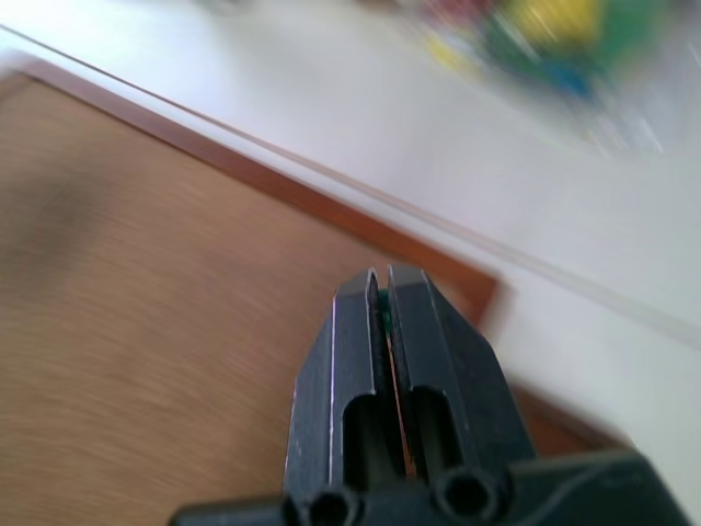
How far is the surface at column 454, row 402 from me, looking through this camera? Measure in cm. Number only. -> 6.1
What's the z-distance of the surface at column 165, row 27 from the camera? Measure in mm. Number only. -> 356
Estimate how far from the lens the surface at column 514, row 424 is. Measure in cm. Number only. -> 5.9
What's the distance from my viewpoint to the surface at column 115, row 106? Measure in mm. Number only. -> 292
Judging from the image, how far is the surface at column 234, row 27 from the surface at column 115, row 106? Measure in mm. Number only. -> 136
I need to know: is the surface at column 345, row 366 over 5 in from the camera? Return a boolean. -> false
